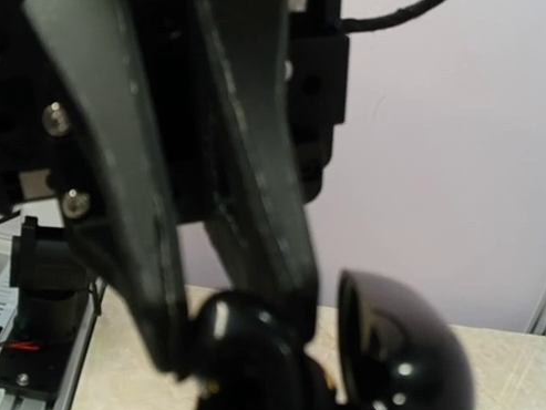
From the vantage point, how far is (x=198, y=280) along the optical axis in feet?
2.681

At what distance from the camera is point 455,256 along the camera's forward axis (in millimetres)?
870

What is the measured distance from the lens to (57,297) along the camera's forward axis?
547mm

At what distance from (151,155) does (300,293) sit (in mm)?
29

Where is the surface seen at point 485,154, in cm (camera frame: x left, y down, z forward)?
(-31.6, -7.4, 81.0)

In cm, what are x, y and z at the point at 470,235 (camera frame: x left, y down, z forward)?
(-30.8, 4.8, 85.8)

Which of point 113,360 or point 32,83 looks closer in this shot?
point 32,83

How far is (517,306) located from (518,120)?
33.1 cm

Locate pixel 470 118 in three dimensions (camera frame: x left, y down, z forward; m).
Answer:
(-0.284, -0.124, 0.784)

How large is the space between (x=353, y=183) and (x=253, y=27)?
0.710 metres

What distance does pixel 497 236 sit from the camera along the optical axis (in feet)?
2.843

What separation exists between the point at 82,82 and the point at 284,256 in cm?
4.4

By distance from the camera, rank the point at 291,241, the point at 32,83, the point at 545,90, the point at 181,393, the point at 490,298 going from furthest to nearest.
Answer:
the point at 490,298, the point at 545,90, the point at 181,393, the point at 32,83, the point at 291,241

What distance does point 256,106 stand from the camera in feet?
0.287

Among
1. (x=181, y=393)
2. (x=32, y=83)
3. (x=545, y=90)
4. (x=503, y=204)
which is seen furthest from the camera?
(x=503, y=204)

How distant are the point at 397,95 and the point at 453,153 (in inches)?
4.99

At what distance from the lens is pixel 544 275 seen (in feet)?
2.979

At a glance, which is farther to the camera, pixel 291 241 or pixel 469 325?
pixel 469 325

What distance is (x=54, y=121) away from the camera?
0.112m

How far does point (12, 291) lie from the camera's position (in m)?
0.644

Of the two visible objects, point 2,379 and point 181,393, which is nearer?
point 2,379

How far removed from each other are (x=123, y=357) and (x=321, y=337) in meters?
0.268

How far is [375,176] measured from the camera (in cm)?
80.0
